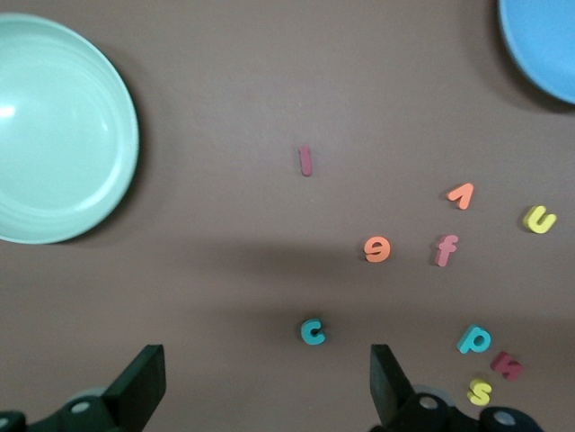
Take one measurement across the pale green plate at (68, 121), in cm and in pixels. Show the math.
True span ≈ 18.1 cm
Edge pixels: (69, 29), (69, 238)
Span in pixels = 238 - 29 = 209 px
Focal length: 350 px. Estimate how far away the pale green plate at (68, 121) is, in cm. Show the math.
Depth = focal length × true span / span in pixels = 350 × 18.1 / 209 = 30.3 cm
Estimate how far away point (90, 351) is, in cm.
35.4
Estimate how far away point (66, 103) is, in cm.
32.2
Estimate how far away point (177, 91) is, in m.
0.328
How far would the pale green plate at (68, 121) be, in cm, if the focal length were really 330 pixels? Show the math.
Depth = focal length × true span / span in pixels = 330 × 18.1 / 209 = 28.6 cm
